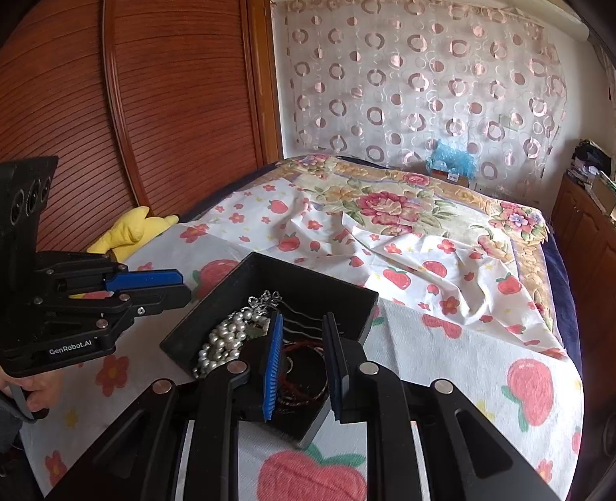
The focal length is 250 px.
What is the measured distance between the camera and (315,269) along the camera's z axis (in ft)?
1.98

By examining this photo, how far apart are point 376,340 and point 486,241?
828 millimetres

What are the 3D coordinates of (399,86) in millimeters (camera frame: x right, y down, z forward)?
(684, -1222, 1431)

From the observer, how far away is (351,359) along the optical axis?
8.5cm

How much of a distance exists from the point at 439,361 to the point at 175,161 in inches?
40.47

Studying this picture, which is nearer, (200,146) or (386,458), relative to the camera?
(386,458)

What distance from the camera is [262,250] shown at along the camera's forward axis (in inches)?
29.13

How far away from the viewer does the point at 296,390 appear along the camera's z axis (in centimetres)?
16.7

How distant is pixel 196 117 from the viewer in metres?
0.85

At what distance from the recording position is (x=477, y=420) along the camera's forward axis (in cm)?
4.6

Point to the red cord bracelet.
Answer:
(303, 350)

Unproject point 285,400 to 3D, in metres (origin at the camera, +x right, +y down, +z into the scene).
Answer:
(-0.017, 0.115, 0.164)

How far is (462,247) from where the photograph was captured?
72.9 centimetres

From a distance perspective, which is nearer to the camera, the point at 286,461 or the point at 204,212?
the point at 286,461

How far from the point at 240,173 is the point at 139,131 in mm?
603

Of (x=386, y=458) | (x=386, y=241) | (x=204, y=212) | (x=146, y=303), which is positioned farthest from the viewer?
(x=204, y=212)

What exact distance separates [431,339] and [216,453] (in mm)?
222

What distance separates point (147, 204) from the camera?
2.532 feet
